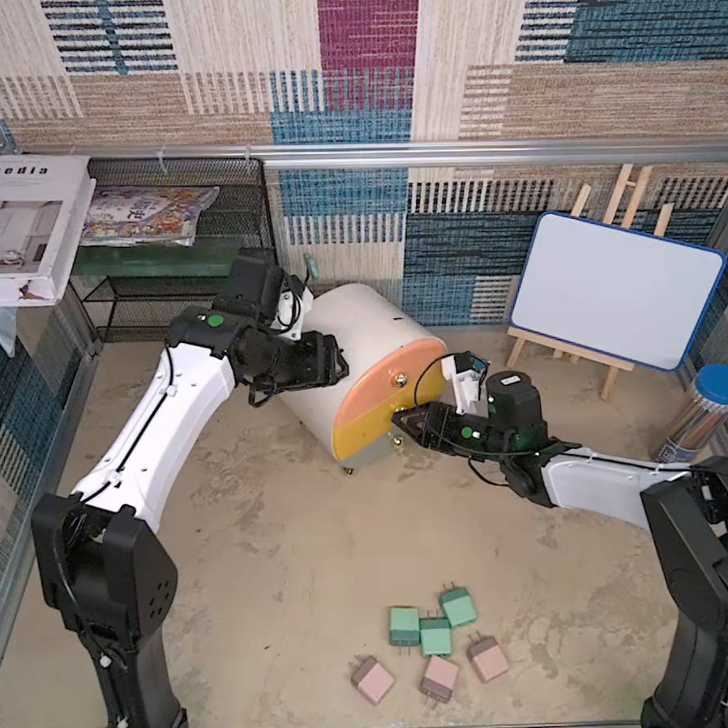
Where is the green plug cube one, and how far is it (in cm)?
(460, 610), 86.5 cm
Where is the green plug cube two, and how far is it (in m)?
(404, 629), 0.843 m
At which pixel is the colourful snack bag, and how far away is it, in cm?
(118, 213), 86.0 cm
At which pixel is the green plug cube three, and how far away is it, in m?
(435, 631), 0.846 m
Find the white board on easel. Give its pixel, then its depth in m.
(640, 299), 0.989 m
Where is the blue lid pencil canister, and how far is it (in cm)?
(719, 388), 87.6 cm
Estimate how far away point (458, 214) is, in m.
1.079
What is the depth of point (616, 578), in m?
0.913
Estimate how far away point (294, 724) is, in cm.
79.2
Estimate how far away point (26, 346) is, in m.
1.052
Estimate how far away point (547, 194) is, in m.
1.050
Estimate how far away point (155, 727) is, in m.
0.624
